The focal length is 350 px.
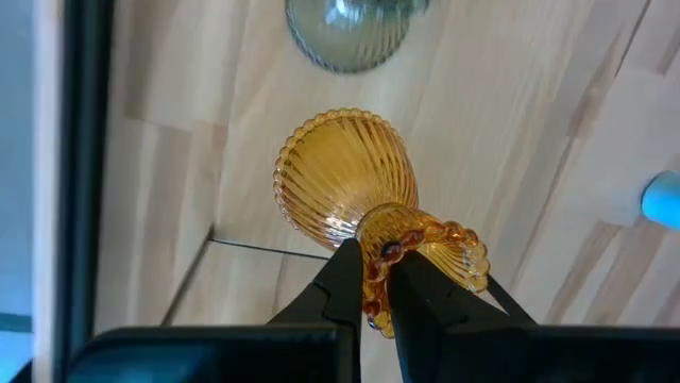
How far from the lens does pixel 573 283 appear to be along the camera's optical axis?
12.58 inches

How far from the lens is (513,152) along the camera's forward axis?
0.24 m

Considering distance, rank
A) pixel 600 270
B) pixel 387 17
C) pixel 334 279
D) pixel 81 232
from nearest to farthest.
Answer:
pixel 334 279 < pixel 387 17 < pixel 81 232 < pixel 600 270

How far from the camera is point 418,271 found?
81mm

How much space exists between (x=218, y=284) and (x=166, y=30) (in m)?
0.20

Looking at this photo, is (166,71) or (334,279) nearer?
(334,279)

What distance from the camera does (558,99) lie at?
275 millimetres

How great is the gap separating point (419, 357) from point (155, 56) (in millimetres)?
263

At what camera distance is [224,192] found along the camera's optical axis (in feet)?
0.77

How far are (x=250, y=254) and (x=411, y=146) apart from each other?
0.521 feet

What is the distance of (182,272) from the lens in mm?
288

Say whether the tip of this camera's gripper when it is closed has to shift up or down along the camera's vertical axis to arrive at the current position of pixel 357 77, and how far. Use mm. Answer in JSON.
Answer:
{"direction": "up", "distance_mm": 95}

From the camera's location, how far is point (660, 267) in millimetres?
322

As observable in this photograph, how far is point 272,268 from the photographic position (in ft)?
0.96

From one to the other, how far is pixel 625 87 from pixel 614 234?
129 millimetres

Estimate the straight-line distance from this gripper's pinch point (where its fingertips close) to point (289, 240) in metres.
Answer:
0.14

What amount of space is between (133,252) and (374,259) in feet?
0.85

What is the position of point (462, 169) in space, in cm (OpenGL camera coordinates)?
(8.4, 1.8, -24.0)

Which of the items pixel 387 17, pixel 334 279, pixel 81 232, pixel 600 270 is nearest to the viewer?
pixel 334 279

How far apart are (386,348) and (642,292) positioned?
253 millimetres

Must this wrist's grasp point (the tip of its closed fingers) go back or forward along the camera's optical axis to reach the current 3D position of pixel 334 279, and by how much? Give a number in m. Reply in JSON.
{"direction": "back", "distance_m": 0.033}

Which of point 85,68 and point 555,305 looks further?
point 555,305

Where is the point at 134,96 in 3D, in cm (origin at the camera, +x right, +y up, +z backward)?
(-15.2, 7.2, -24.8)

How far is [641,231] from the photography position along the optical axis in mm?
310

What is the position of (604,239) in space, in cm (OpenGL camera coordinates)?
(23.8, -4.1, -31.0)

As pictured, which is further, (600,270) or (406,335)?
(600,270)

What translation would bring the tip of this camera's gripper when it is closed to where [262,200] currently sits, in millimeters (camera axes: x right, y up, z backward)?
(-65, 15, -127)
